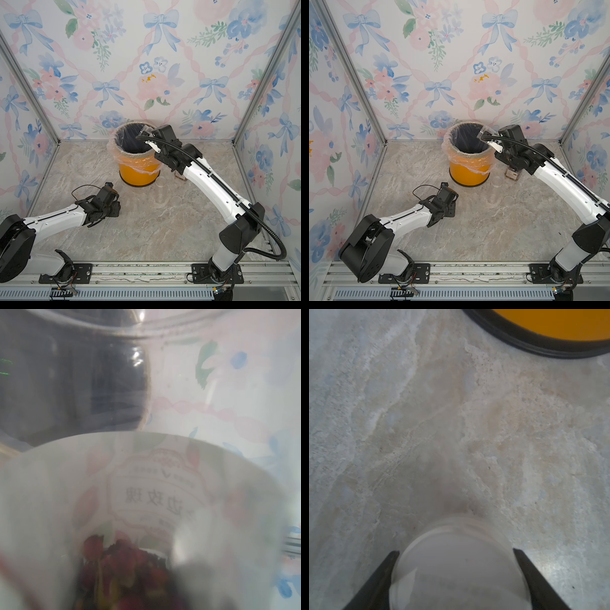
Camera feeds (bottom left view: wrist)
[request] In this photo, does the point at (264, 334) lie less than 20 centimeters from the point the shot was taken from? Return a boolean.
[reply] false
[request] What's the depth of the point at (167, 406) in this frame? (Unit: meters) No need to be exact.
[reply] 0.42 meters
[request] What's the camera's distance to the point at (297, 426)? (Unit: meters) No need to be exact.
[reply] 0.35 meters
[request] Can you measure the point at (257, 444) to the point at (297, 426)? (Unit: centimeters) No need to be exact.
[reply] 7 centimeters
